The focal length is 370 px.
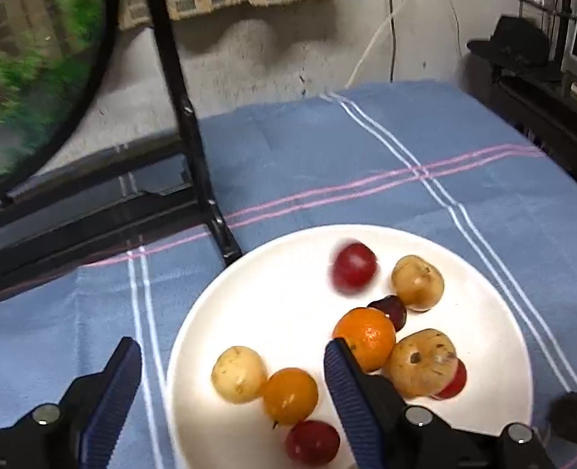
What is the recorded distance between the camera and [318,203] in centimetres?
36.3

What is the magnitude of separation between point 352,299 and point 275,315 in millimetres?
63

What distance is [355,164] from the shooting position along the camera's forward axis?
1.308 feet

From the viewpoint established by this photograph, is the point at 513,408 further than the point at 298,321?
No

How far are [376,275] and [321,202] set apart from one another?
101 mm

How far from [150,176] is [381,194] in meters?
0.27

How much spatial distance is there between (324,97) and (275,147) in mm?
142

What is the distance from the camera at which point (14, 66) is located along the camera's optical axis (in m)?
0.19

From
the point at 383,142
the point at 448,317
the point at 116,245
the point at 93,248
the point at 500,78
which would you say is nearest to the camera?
the point at 448,317

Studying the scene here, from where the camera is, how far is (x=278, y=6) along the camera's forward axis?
0.82 metres

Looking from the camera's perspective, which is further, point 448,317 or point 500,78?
point 500,78

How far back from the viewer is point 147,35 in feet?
2.49

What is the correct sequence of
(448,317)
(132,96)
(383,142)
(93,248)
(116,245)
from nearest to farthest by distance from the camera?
(448,317) < (93,248) < (116,245) < (383,142) < (132,96)

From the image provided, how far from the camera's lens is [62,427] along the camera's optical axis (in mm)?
62

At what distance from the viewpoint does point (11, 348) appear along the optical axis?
0.26 m

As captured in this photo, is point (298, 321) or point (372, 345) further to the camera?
point (298, 321)

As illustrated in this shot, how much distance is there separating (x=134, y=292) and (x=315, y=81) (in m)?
0.89

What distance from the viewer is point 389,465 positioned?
6.4 cm

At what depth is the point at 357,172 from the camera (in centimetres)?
39.1

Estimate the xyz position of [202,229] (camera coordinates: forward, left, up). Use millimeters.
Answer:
(364, 86, 5)

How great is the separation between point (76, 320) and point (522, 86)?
1.22 meters

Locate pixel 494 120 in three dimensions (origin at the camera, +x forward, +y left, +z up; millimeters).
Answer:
(485, -322, 174)

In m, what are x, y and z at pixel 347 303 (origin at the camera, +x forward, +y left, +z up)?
(0.288, -0.048, -0.054)
